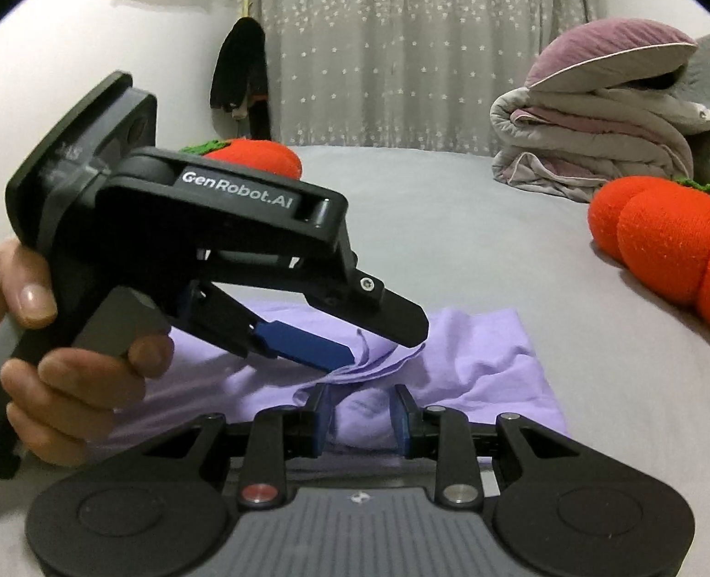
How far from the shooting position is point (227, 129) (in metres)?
2.393

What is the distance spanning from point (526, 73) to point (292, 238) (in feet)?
7.492

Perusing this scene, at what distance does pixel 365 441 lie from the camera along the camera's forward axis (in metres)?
0.129

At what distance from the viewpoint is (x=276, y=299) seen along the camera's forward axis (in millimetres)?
281

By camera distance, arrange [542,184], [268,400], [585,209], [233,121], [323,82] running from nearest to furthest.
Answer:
[268,400], [585,209], [542,184], [323,82], [233,121]

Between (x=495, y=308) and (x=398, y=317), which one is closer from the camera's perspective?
(x=398, y=317)

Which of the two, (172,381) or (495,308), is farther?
(495,308)

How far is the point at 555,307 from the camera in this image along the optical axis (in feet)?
0.850

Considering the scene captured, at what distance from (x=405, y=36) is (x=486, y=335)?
2.280 metres

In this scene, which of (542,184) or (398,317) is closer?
(398,317)

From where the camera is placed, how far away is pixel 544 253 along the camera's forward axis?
361mm

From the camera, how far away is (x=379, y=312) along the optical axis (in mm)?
138

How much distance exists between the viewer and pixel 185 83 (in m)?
1.877

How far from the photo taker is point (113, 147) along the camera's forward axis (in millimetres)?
107

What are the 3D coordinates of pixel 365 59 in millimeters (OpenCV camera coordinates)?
(63, -1551, 1928)

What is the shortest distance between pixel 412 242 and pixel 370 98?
2080mm

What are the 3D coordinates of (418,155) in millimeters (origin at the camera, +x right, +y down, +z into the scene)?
(205, -435, 1040)

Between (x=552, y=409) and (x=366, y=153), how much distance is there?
103.6 cm

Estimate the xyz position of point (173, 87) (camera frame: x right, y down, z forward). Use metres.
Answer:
(-1.239, -1.402, 1.799)

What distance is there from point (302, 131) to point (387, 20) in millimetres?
1038

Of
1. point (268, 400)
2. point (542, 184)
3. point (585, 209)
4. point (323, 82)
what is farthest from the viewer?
point (323, 82)

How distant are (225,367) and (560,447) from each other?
7.33 inches

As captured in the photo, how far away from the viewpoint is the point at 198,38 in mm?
1818
